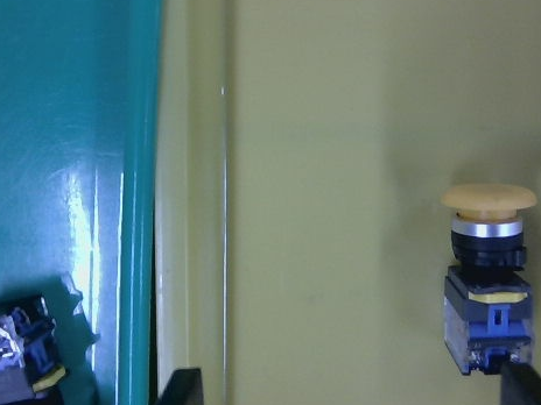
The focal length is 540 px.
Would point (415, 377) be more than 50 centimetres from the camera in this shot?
No.

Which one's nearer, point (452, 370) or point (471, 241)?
point (471, 241)

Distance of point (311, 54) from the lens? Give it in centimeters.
23.6

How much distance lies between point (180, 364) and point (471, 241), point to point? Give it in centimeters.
13.5

